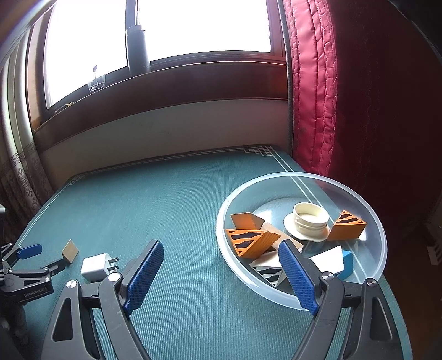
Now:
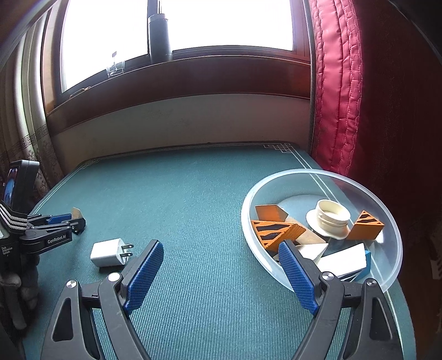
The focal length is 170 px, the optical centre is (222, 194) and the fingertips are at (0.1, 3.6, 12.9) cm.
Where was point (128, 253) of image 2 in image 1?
[114, 266]
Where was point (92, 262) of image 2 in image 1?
[83, 277]
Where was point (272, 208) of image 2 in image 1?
[246, 216]
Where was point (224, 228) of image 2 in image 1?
[203, 238]
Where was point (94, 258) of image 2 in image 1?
[85, 273]
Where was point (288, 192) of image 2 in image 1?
[268, 197]
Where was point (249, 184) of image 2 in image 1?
[228, 192]
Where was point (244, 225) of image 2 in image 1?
[218, 235]
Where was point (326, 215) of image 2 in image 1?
[302, 219]
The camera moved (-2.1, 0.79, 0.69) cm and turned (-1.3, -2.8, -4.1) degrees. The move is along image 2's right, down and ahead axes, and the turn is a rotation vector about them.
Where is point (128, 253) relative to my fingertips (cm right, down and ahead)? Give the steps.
In image 1: (114, 266)
Lens distortion: too large to triangulate
Depth ~ 16.8 cm
Right of the camera ~ -11.0 cm
Down from the camera ~ 6.8 cm
Offset = (right, down, depth) - fingertips = (-11.0, 6.8, 16.8) - (0.1, 3.6, 12.9) = (-11.1, 3.2, 3.9) cm
If I closed now, would that point be between the fingertips? no
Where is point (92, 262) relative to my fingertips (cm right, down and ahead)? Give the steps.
In image 1: (83, 277)
Lens distortion: too large to triangulate
Depth ~ 16.5 cm
Right of the camera ~ -17.5 cm
Down from the camera ~ 9.1 cm
Offset = (right, down, depth) - fingertips = (-17.5, 9.1, 16.5) - (0.1, 3.6, 12.9) = (-17.6, 5.5, 3.6) cm
If I closed now, would that point be between the fingertips? no
